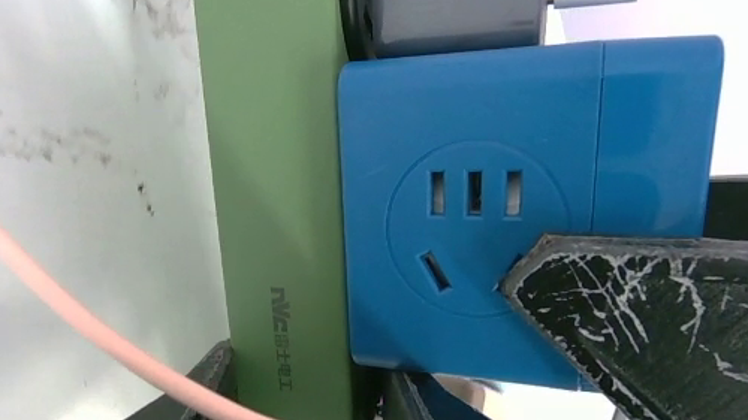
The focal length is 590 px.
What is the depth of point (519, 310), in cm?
9.6
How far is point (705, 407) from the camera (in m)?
0.09
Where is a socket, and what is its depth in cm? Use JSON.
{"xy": [479, 153], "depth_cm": 9.8}
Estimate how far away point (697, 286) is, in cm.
8.2
